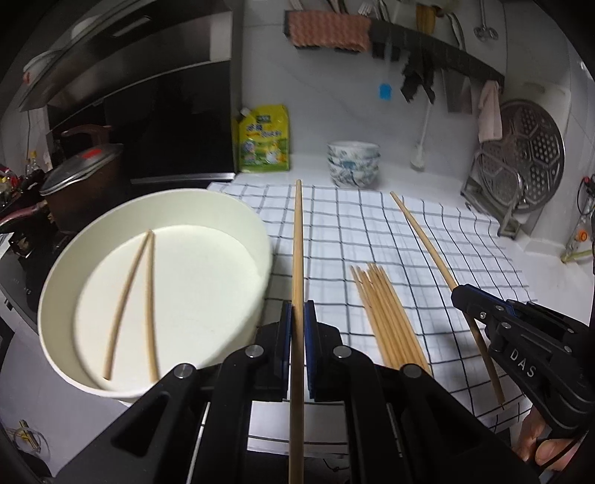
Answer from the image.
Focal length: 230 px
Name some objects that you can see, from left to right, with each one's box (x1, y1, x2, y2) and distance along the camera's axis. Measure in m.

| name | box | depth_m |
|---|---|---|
| white cutting board | [74, 225, 261, 391] | 0.237 |
| checkered cloth | [209, 184, 536, 456] | 0.377 |
| yellow pouch | [239, 105, 289, 173] | 0.526 |
| blue white bowl | [327, 141, 380, 161] | 0.420 |
| blue white bowl | [327, 155, 380, 170] | 0.434 |
| blue white bowl | [328, 157, 379, 188] | 0.456 |

